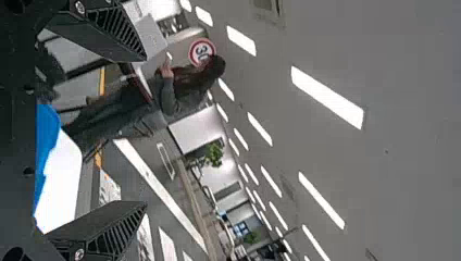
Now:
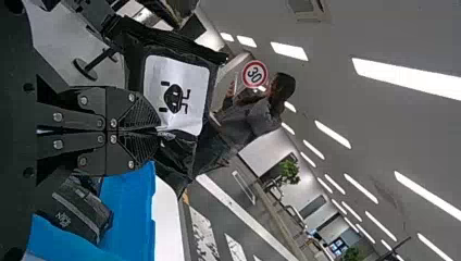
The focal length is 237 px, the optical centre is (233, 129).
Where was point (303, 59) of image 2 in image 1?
[251, 53]
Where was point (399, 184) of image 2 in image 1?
[300, 183]
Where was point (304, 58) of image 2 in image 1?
[253, 52]
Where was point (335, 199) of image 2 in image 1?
[248, 187]
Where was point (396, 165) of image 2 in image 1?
[303, 168]
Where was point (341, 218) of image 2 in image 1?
[249, 204]
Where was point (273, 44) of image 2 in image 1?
[228, 28]
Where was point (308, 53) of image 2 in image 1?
[257, 49]
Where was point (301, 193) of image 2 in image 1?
[220, 176]
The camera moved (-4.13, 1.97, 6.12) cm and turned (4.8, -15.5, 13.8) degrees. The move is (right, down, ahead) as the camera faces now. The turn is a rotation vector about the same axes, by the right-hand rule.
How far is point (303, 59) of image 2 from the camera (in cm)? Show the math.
In image 1: (251, 53)
Lens distortion: small
Corrected for the turn = (251, 53) rotated by (-4.8, 15.5, -13.8) degrees = (299, 61)
Disparity in x = 299 − 303 = -4 px, too small to triangulate
Depth by eye ≈ 429.1 cm
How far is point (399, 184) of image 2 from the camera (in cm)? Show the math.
In image 1: (300, 183)
Lens distortion: small
Corrected for the turn = (300, 183) rotated by (-4.8, 15.5, -13.8) degrees = (395, 184)
Disparity in x = 395 − 399 = -4 px, too small to triangulate
Depth by eye ≈ 432.5 cm
